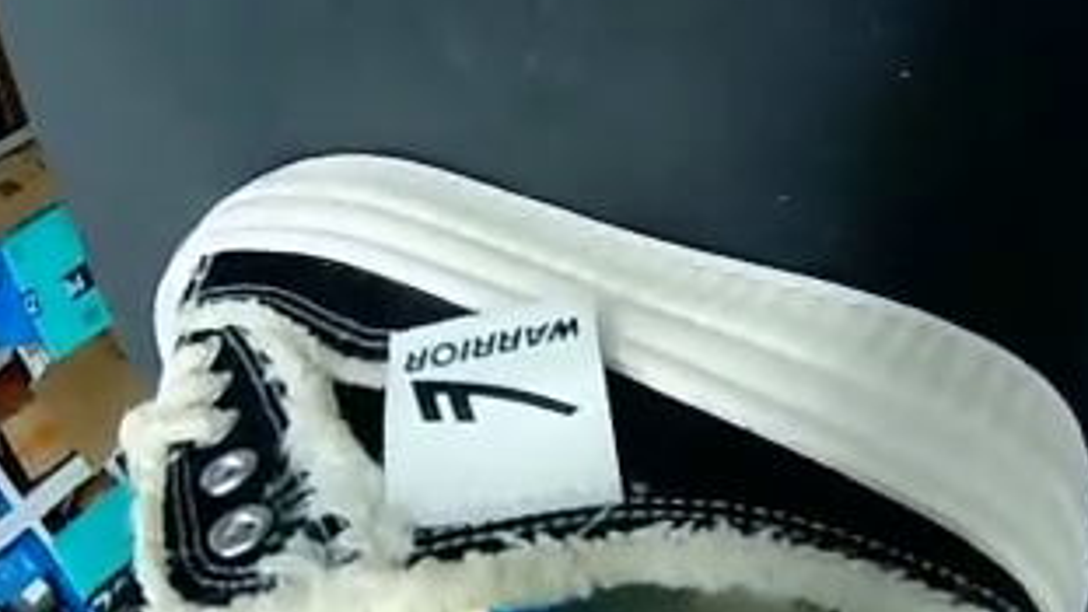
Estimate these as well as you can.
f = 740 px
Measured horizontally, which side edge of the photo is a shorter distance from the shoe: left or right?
right
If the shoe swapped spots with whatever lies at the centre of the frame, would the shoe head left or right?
left
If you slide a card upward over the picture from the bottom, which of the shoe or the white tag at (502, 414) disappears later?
the white tag
